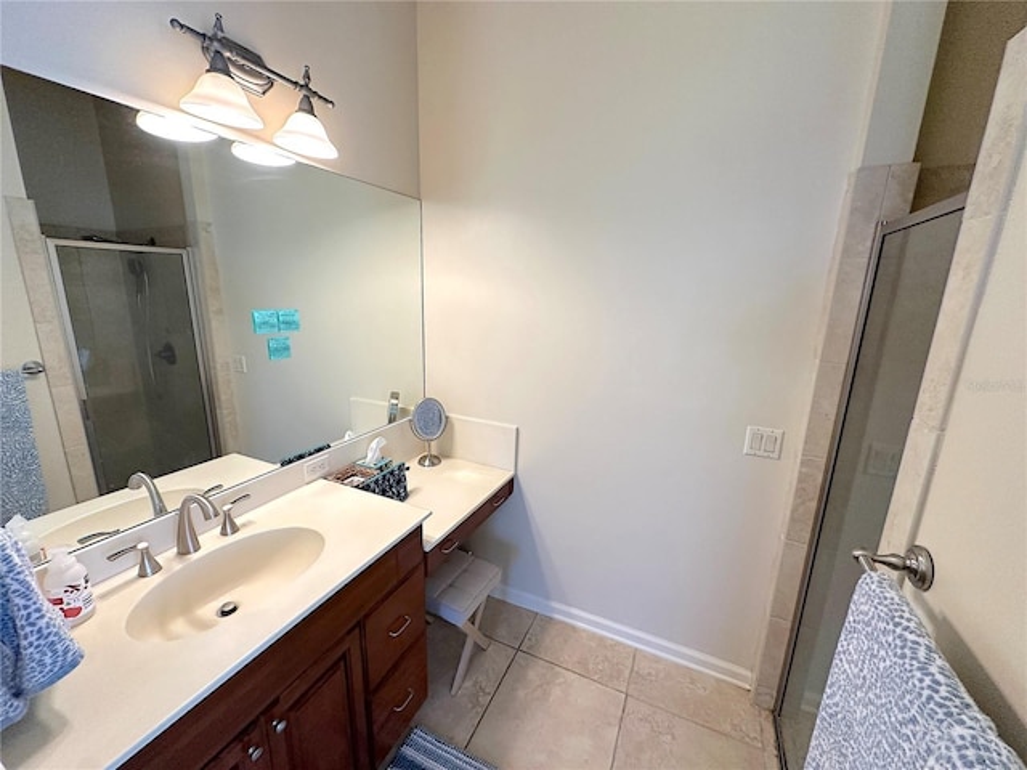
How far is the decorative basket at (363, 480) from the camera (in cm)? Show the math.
Edge pixels: (327, 476), (407, 498)
Physical size ≈ 32.4 cm
Apparent size = √((407 − 327)² + (498 − 476)²) = 83 px
Focal length ≈ 410 px
Distance = focal length × physical size / apparent size = 410 × 32.4 / 83 = 160.0 cm
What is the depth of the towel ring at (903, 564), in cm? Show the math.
Edge pixels: (851, 551), (933, 581)
Physical size ≈ 14.7 cm
Apparent size = √((933 − 851)² + (581 − 551)²) = 87 px
Distance = focal length × physical size / apparent size = 410 × 14.7 / 87 = 69.3 cm
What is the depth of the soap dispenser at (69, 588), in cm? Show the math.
Edge pixels: (70, 553), (70, 627)
Physical size ≈ 15.4 cm
Apparent size = 627 − 553 = 74 px
Distance = focal length × physical size / apparent size = 410 × 15.4 / 74 = 85.3 cm
